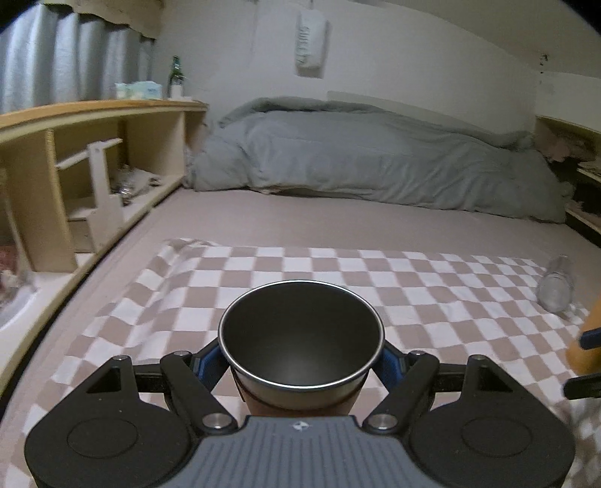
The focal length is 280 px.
Which of the point at [127, 93] and the point at [333, 330] is at the front, depth-wise?
A: the point at [127, 93] B: the point at [333, 330]
Answer: B
Which of the point at [250, 260] and the point at [316, 217] is at the front, depth-wise?
A: the point at [316, 217] B: the point at [250, 260]
Answer: B
Which of the point at [520, 136] and the point at [408, 184] is at the front, depth-wise?
A: the point at [408, 184] B: the point at [520, 136]
Answer: A
